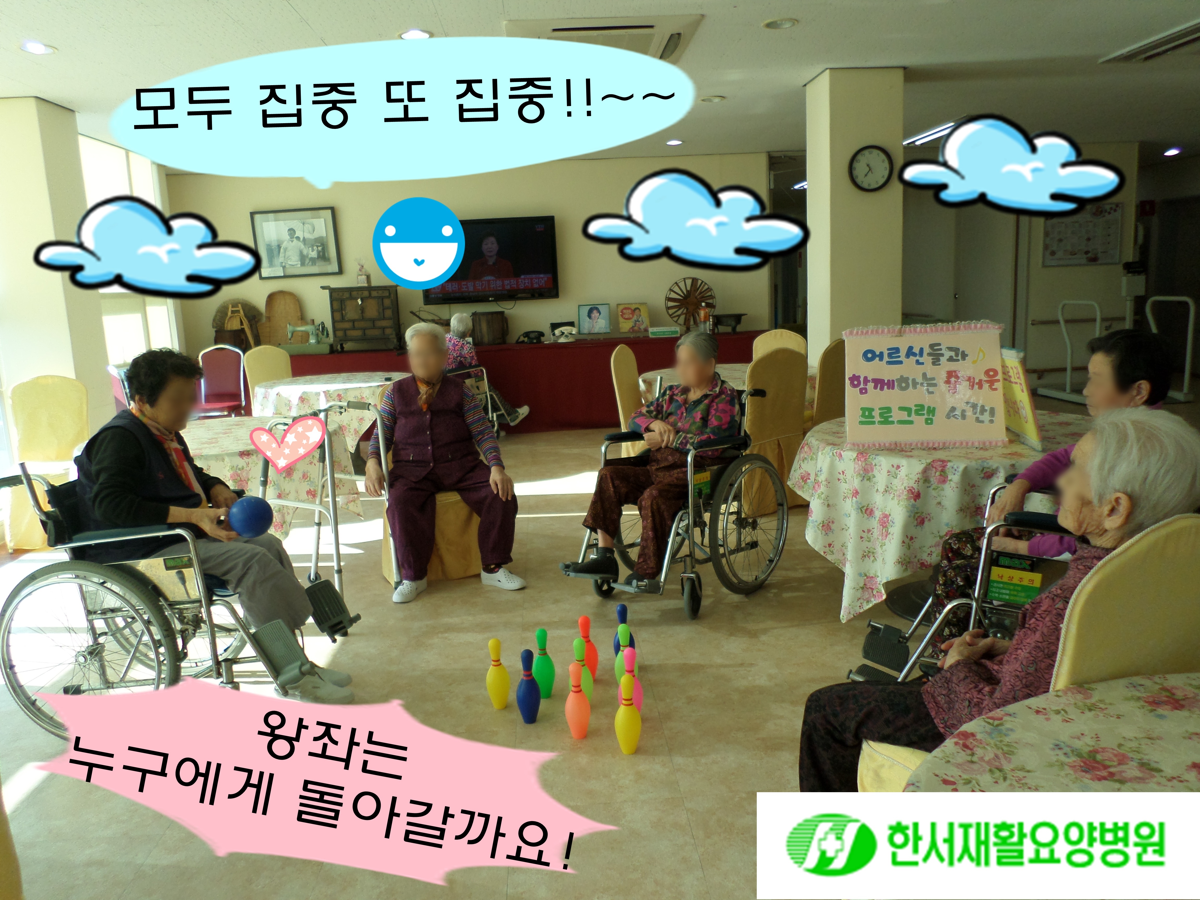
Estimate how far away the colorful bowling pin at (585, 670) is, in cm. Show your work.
Edges: (577, 638), (590, 697)
True span ≈ 18.9 cm
Apparent span = √((590 - 577)² + (697 - 638)²) = 60 px
Focal length ≈ 870 px
Depth = focal length × true span / apparent span = 870 × 18.9 / 60 = 274.1 cm
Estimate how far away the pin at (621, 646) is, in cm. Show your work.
Edges: (621, 623), (620, 678)
True span ≈ 17.7 cm
Apparent span = √((621 - 620)² + (678 - 623)²) = 55 px
Depth = focal length × true span / apparent span = 870 × 17.7 / 55 = 280.0 cm
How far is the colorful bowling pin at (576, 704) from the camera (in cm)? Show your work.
Edges: (577, 661), (577, 739)
True span ≈ 22.5 cm
Apparent span = 739 - 661 = 78 px
Depth = focal length × true span / apparent span = 870 × 22.5 / 78 = 251.0 cm
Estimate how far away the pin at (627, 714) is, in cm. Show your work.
Edges: (627, 674), (627, 754)
True span ≈ 22.4 cm
Apparent span = 754 - 674 = 80 px
Depth = focal length × true span / apparent span = 870 × 22.4 / 80 = 243.6 cm
